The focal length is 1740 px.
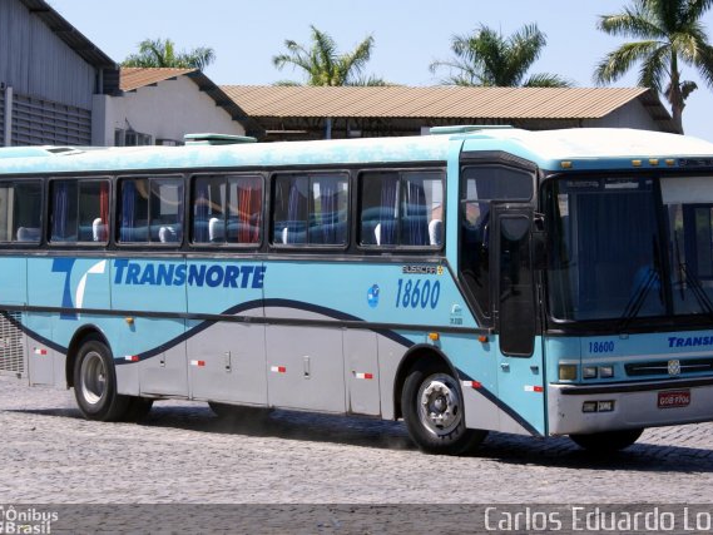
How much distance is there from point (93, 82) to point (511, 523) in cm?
3596

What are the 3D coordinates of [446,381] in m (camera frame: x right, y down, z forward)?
(0.81, 1.03, 15.63)

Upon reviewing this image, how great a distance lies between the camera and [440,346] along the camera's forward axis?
1561 cm

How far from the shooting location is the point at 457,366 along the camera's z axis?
15.4 m

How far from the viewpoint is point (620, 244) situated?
1475 cm

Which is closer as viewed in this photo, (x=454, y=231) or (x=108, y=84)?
(x=454, y=231)

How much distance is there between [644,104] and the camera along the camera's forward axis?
6817 centimetres

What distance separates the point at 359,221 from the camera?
16563mm

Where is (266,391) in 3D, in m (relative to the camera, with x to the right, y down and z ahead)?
(-0.91, 1.26, 17.60)

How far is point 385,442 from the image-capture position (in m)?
17.0

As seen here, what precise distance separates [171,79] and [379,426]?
31.1 metres

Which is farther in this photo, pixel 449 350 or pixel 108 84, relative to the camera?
pixel 108 84

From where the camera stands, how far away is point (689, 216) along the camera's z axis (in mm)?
15168

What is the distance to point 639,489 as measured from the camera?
12.9 metres

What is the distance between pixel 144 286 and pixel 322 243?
293cm

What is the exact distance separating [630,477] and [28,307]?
9.08 m

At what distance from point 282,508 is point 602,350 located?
3855mm

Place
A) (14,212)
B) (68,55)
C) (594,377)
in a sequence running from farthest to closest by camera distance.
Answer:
(68,55)
(14,212)
(594,377)

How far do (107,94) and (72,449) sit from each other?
101 feet

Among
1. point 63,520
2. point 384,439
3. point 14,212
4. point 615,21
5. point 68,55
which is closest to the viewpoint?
point 63,520

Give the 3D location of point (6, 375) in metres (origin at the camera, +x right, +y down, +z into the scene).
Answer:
(-4.17, 1.28, 20.75)

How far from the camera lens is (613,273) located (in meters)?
14.7

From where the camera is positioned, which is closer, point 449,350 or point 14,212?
point 449,350
